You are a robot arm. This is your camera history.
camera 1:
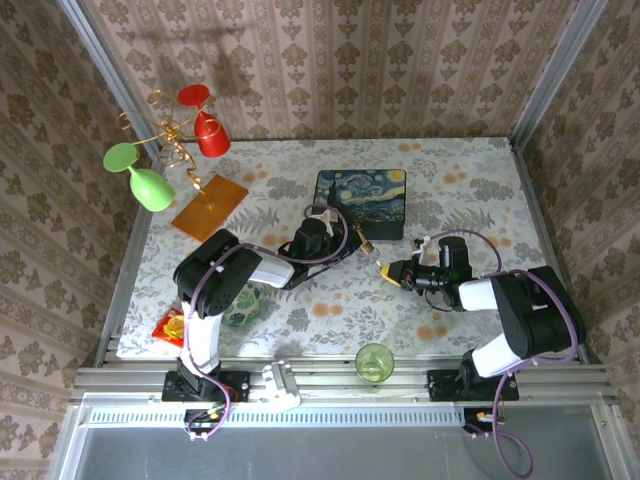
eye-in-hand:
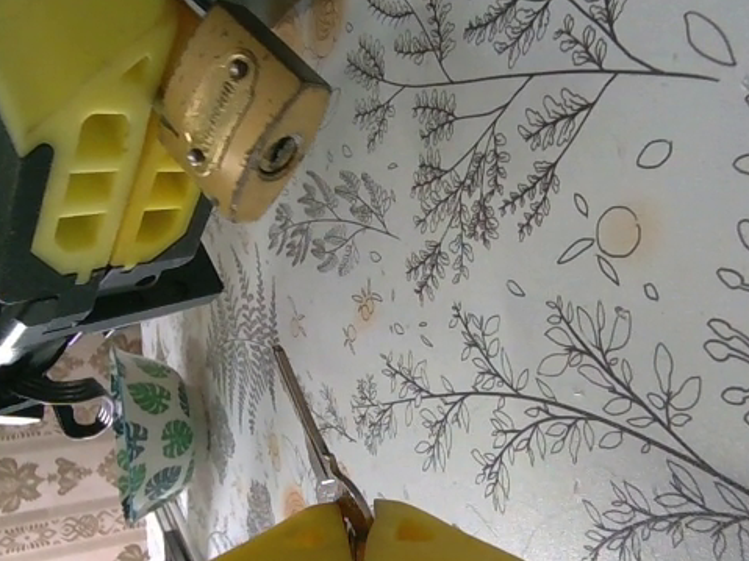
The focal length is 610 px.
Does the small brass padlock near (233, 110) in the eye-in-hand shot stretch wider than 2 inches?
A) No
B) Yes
A
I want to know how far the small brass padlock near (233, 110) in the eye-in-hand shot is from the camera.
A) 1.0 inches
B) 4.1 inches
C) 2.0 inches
B
